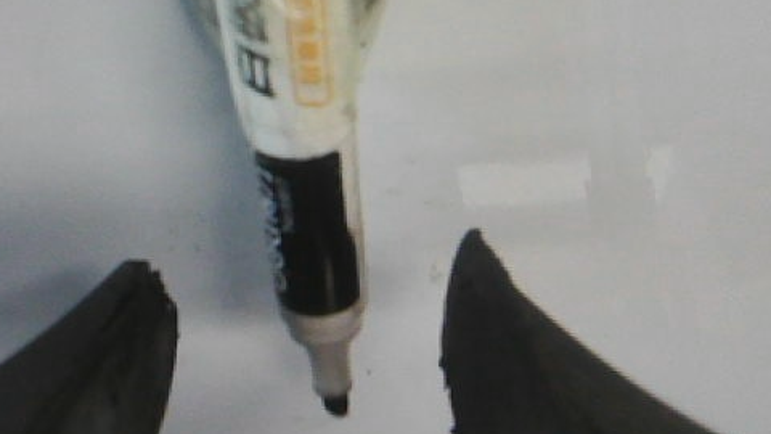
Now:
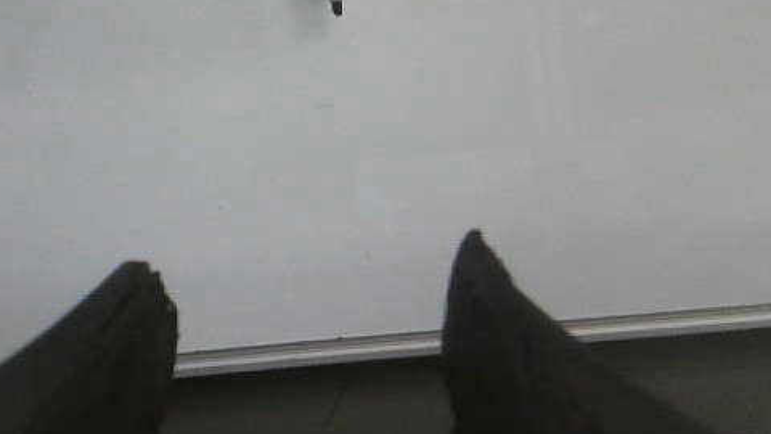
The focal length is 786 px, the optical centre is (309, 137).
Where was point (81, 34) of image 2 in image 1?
out of view
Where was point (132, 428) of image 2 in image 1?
on the gripper
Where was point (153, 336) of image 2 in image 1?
on the gripper
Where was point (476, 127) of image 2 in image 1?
out of view
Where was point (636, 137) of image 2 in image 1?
out of view
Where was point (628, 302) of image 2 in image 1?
out of view
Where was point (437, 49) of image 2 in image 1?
hidden
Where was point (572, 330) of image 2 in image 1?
out of view
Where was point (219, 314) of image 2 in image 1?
out of view
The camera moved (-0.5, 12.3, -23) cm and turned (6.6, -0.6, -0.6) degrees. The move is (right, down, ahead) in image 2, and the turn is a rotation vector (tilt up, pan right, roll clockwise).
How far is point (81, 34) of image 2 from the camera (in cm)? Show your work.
Match in image 1: out of view, so can't triangulate
Depth by eye ~ 38.8 cm
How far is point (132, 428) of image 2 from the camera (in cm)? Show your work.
Match in image 1: it moves with the camera, so can't triangulate
Depth by eye ~ 9.9 cm
